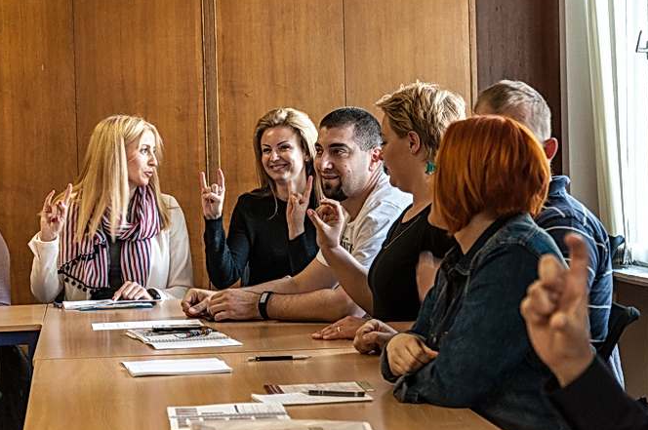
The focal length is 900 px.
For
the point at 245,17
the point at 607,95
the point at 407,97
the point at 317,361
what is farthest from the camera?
the point at 245,17

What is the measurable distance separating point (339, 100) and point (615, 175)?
161 centimetres

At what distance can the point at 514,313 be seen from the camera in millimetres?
1633

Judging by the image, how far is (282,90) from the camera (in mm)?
4994

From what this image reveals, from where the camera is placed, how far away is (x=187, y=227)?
4981mm

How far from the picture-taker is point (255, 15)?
4971 mm

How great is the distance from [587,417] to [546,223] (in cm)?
139

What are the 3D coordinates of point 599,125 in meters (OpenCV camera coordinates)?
(1.31, -0.43, 4.25)

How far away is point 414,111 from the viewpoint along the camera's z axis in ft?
8.66

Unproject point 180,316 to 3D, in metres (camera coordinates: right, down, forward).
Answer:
(-0.53, 0.37, 3.28)

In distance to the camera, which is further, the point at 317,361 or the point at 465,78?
the point at 465,78

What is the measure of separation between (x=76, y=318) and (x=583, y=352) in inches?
101

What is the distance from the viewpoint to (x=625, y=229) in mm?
4153

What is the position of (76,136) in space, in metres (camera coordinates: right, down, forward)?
(-1.35, -0.43, 4.91)

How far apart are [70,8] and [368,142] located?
2292 millimetres

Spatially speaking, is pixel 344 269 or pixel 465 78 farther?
pixel 465 78

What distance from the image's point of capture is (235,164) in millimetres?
4952

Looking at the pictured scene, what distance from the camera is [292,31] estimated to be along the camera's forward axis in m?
5.00

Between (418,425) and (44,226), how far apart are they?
287 centimetres

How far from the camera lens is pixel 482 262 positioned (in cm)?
170

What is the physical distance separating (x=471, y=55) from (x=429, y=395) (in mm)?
3635

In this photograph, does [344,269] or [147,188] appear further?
[147,188]

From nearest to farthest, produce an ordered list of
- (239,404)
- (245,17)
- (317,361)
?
(239,404)
(317,361)
(245,17)
